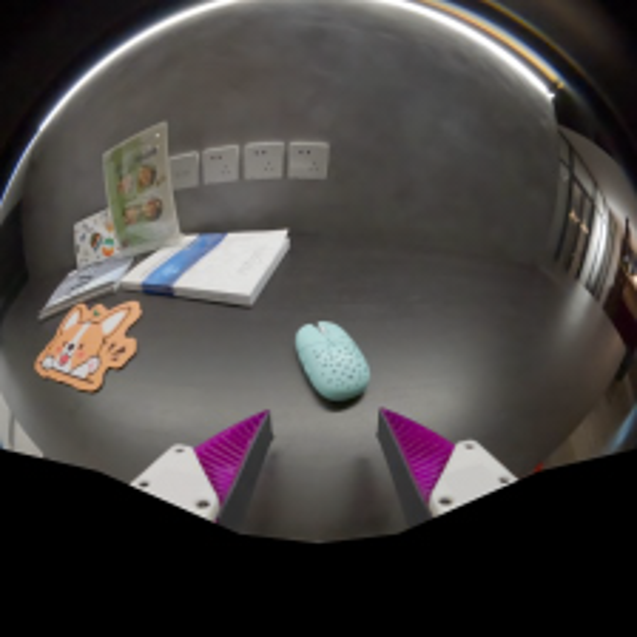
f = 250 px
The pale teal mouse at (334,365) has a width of 5.5 centimetres.
